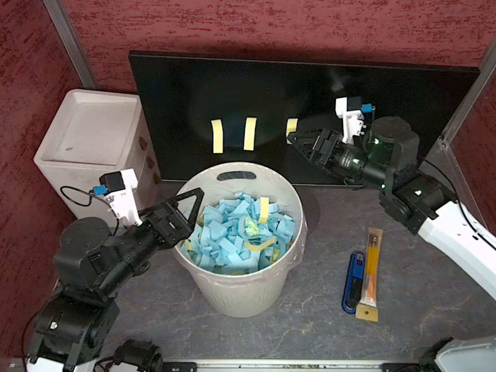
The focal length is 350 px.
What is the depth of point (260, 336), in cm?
81.6
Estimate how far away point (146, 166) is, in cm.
97.2
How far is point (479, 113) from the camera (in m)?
1.107
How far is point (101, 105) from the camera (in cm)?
96.0
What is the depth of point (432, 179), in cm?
54.1
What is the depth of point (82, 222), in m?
0.453
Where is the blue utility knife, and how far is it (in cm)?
(352, 289), 86.1 cm
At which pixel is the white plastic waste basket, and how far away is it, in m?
(243, 245), 0.713 m
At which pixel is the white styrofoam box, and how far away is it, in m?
(94, 135), 0.891 m
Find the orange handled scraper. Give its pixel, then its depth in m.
(367, 310), 0.845 m
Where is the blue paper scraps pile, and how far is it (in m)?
(244, 233), 0.738 m
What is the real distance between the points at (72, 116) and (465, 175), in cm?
122.9
